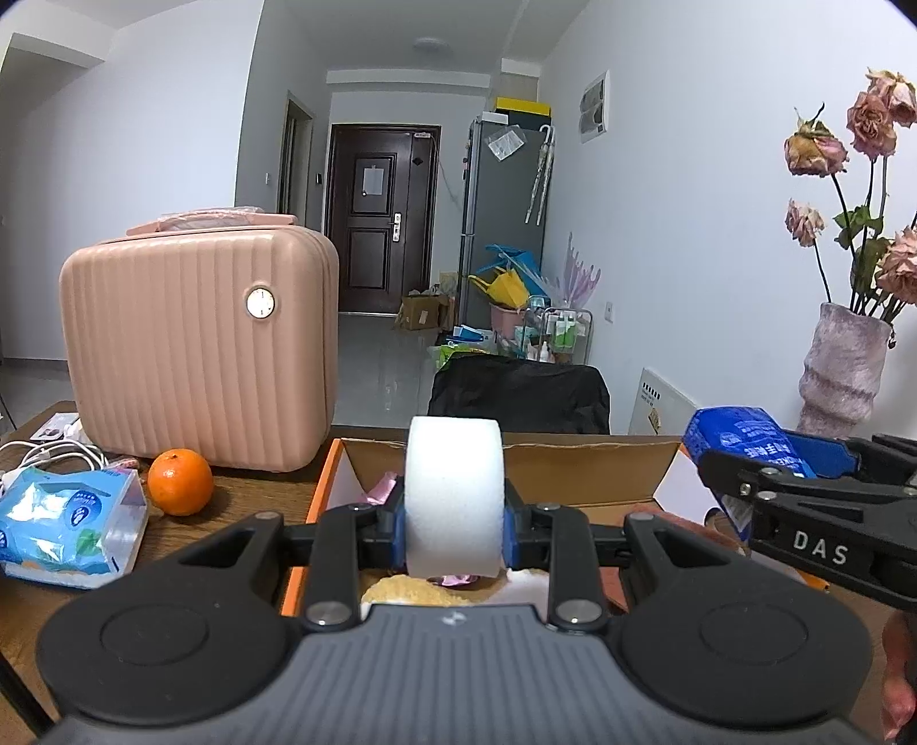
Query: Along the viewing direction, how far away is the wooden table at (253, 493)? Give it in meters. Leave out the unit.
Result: 0.360
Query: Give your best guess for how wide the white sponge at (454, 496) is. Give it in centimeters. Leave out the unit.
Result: 2.9
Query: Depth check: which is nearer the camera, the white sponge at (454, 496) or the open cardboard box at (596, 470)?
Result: white sponge
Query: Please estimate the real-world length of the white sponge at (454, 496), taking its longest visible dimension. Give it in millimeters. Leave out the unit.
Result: 50
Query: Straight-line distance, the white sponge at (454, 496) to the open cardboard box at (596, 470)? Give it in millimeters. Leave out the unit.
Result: 288
